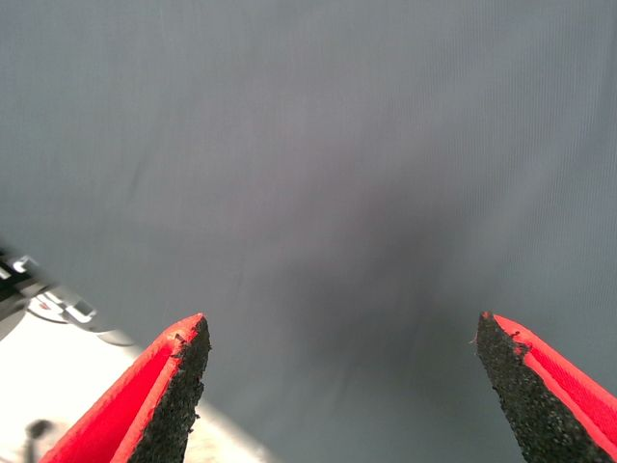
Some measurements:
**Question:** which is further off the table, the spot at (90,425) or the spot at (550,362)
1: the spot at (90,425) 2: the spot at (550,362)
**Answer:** 1

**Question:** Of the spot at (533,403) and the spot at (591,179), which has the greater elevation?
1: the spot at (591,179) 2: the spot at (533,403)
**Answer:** 2

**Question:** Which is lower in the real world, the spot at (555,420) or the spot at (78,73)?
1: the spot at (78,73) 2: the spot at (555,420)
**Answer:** 1

